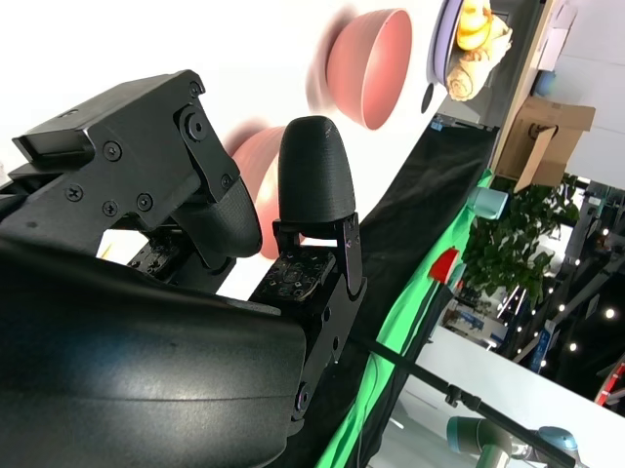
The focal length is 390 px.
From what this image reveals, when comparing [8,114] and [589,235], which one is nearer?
[8,114]

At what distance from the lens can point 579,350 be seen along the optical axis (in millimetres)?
4038

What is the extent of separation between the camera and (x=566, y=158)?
174.2 centimetres

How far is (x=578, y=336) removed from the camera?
4.017 meters

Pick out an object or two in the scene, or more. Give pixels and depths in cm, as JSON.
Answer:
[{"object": "pink bowl", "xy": [259, 161], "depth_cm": 28.8}]

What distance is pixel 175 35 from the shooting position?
231 millimetres

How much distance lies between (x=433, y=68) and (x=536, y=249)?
2.815 m

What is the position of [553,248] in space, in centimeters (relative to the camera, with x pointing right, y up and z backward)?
(199.1, -9.5, -319.2)

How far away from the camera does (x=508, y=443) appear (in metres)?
1.195

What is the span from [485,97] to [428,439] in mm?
1477

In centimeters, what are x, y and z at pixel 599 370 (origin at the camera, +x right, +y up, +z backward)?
(285.3, -134.1, -382.2)

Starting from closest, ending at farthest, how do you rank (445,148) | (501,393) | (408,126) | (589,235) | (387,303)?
(408,126), (387,303), (445,148), (501,393), (589,235)

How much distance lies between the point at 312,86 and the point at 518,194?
2.853m

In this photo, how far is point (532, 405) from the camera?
1.522 m

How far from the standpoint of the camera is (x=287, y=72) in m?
0.343

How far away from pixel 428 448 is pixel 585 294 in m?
3.390

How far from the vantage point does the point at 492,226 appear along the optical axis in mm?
2822

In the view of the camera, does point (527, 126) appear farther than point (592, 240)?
No
